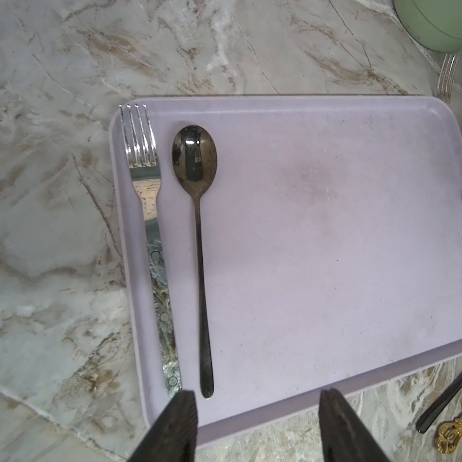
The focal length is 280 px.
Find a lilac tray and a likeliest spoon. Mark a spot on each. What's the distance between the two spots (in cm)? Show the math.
Lilac tray: at (355, 290), depth: about 26.7 cm
Likeliest spoon: at (193, 146), depth: about 23.3 cm
Difference across the image: about 19.0 cm
Depth difference = 26.7 - 23.3 = 3.4 cm
Total distance = sqrt(difference across the image^2 + depth difference^2) = sqrt(19.0^2 + 3.4^2) = 19.3 cm
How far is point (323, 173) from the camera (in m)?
0.28
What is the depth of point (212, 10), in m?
0.28
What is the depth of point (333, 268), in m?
0.26
